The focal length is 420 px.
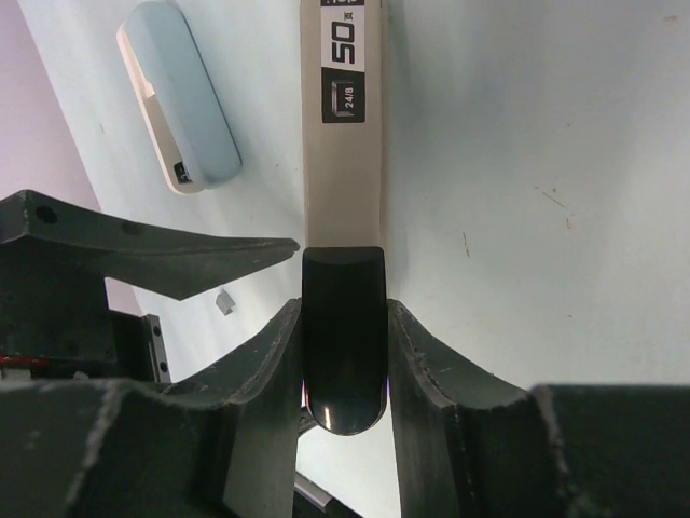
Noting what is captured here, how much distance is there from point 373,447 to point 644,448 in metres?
0.27

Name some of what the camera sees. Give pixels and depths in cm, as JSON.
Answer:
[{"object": "pale blue-and-beige rounded block", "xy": [179, 98], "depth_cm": 23.8}]

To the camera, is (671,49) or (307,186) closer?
(671,49)

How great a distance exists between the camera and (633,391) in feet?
0.11

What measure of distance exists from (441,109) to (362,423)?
11.4cm

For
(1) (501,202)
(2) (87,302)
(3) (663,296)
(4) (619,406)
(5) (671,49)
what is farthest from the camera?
(2) (87,302)

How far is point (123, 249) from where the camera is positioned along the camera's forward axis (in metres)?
0.18

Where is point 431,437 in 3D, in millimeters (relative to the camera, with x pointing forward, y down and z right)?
(70, 32, 15)

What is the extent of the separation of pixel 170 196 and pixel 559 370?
0.31m

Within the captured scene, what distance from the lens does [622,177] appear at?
0.397 feet

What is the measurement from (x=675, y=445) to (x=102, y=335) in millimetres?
193

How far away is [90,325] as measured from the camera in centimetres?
17.2

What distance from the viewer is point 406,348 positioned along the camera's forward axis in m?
0.10

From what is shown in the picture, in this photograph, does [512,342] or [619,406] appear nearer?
[619,406]

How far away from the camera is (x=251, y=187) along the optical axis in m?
0.26

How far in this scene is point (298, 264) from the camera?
0.838 ft

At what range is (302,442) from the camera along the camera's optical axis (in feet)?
1.15

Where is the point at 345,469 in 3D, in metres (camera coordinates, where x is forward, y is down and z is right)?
(0.311, 0.166, 0.000)
